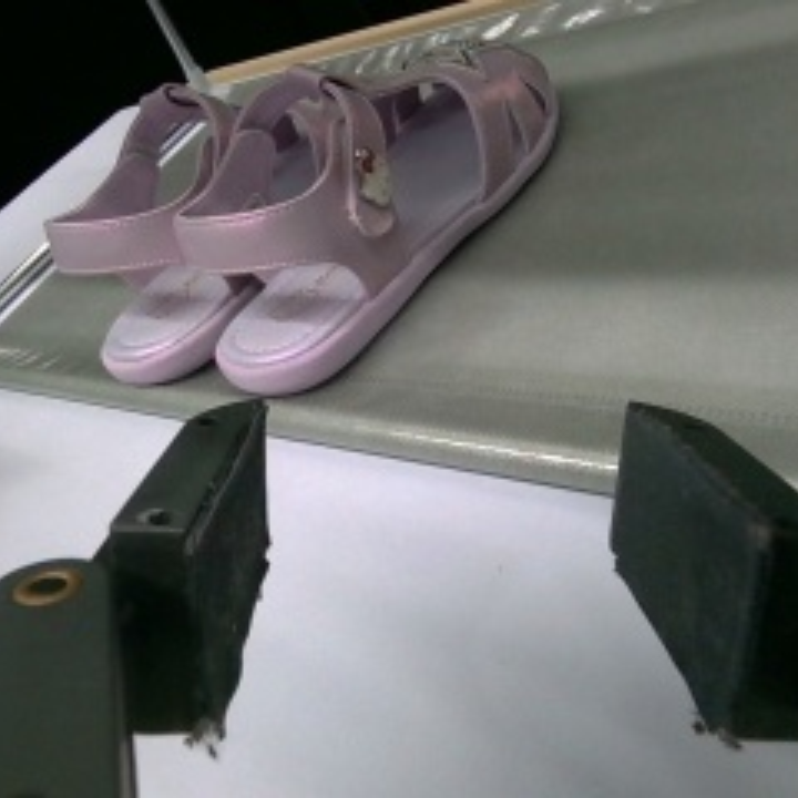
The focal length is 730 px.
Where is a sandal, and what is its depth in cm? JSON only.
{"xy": [433, 147], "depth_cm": 28.0}
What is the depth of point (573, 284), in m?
0.208
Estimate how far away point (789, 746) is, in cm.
9.7
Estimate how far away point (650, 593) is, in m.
0.090
